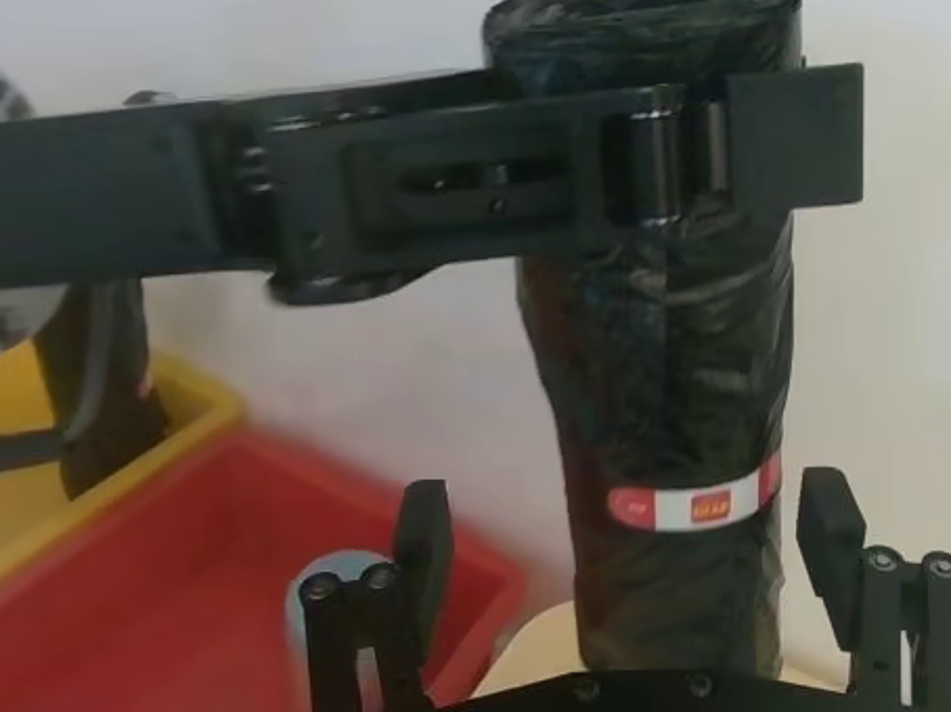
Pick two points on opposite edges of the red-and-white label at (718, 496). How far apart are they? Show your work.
True size ≈ 3.3 cm
Endpoints: (615, 519), (779, 483)
Size in pixels = √((779 - 615)² + (519 - 483)²) = 168 px
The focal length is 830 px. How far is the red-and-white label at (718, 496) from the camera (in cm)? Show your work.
Depth = focal length × true size / size in pixels = 830 × 3.3 / 168 = 16.3 cm
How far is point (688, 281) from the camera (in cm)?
12.4
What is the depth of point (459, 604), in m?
0.390
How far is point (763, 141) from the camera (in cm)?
10.5
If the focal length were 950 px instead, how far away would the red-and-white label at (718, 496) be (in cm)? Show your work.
Depth = focal length × true size / size in pixels = 950 × 3.3 / 168 = 18.7 cm
